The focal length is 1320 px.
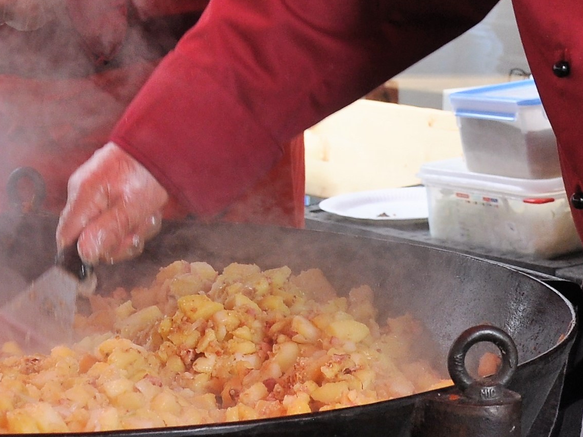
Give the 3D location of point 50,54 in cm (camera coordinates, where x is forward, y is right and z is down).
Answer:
(184, -34, -23)

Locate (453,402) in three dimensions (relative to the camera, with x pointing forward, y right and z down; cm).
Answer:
(74, 9, 10)

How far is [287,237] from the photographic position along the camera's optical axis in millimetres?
1410

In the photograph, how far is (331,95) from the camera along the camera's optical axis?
1411 millimetres

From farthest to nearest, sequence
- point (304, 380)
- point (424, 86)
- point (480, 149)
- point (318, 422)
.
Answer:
point (424, 86), point (480, 149), point (304, 380), point (318, 422)

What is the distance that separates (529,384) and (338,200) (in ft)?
6.63

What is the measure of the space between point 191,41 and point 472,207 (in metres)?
1.19

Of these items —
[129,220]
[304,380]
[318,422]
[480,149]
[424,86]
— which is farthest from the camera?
[424,86]

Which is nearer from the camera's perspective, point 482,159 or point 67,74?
point 67,74

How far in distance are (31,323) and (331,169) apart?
235cm

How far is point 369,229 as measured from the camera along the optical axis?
2722 mm

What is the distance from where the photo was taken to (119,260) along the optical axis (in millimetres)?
1235

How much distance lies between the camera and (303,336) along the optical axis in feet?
3.73

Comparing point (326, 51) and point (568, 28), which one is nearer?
point (568, 28)

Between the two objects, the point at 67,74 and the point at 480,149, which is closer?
the point at 67,74

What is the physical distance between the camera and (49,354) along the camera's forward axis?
1.22 metres

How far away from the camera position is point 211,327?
1158 millimetres

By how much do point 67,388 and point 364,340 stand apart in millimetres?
322

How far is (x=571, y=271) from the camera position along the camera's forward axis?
2.24 m

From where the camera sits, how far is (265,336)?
116cm

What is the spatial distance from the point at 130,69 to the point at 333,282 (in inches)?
22.6

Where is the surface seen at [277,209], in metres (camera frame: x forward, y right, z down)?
(1.84, -0.02, -0.01)

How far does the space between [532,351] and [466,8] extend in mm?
484
